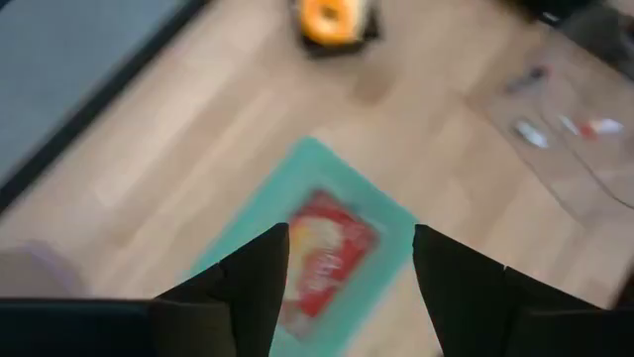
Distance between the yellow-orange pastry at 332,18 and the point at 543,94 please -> Around 14 inches
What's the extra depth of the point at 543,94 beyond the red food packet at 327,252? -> Around 3 inches
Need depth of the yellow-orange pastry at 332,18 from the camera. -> Around 16 inches
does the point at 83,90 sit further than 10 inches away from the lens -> Yes
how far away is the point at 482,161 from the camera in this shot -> Around 18 inches
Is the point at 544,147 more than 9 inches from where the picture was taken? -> Yes
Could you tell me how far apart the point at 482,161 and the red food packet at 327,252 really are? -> Around 10 inches
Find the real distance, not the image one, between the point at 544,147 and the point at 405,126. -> Around 8 inches
